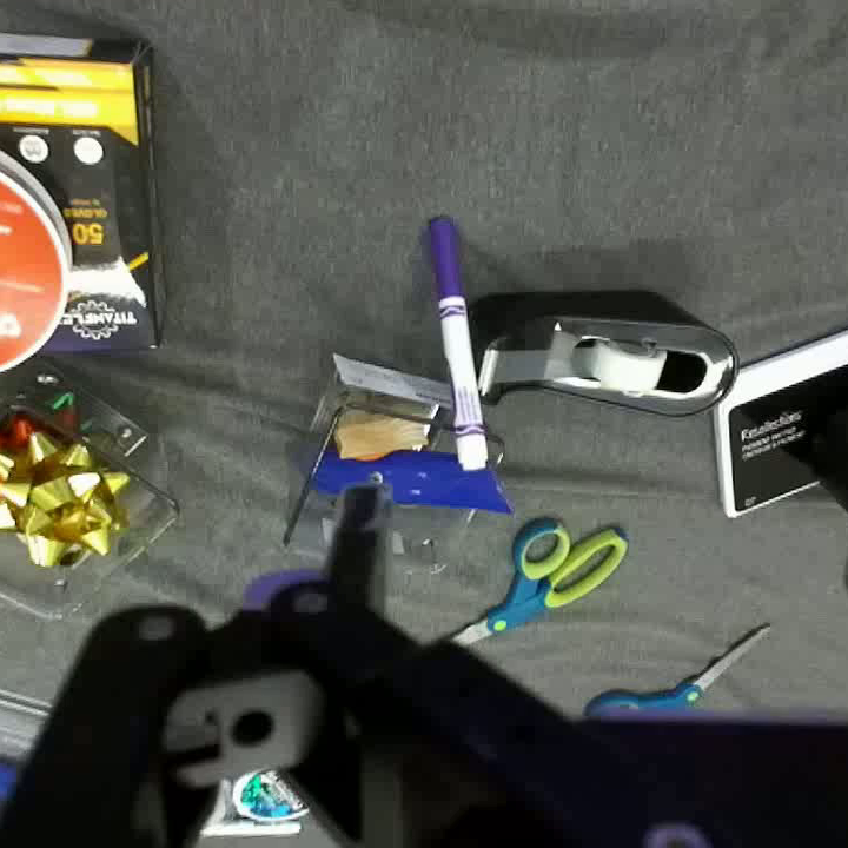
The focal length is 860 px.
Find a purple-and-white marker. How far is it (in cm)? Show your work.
Pixel: (439, 227)
Opposite edges: (439, 217), (474, 469)
Size in the image = √((474 − 439)² + (469 − 217)²) = 254 px
Real size ≈ 14.4 cm
Distance from the camera = focal length × real size ÷ size in the image = 860 × 14.4 ÷ 254 = 48.8 cm
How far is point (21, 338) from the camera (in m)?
0.380
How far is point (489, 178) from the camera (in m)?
0.484
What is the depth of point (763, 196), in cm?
52.5
